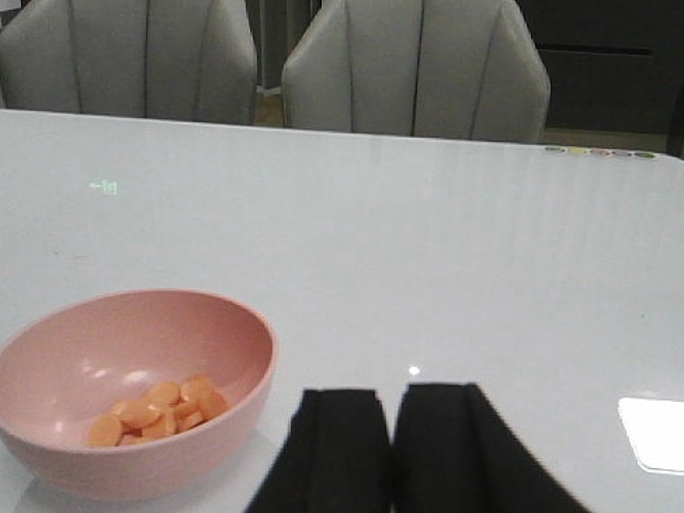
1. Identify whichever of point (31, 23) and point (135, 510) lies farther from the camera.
point (31, 23)
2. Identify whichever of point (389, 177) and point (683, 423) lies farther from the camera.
point (389, 177)
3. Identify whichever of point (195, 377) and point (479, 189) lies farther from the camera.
point (479, 189)
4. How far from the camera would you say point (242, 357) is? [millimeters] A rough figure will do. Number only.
390
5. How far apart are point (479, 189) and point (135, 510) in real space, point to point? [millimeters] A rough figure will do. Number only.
509
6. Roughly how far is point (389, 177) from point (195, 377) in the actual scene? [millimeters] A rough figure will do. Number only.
417
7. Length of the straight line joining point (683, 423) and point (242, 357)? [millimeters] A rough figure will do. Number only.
259
